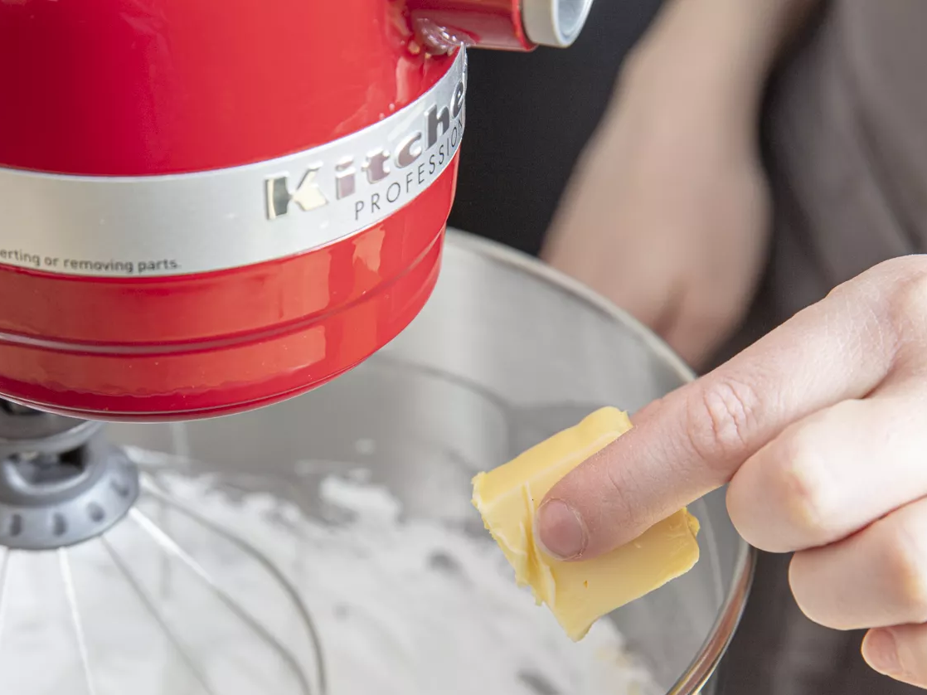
- What's the distance from my viewpoint to the yellow butter at column 591, row 575? [inches]
- About 15.3 inches.
- Please estimate how far the spot at column 359, row 600 lies from the yellow butter at column 591, row 575. [inches]
- About 6.4 inches.
- Does the spot at column 359, row 600 fall at a range of less than 50 inches from the camera?
- Yes.
- How far do you reckon the spot at column 308, row 96 is from the spot at column 234, row 393? [inches]
- About 2.3 inches.
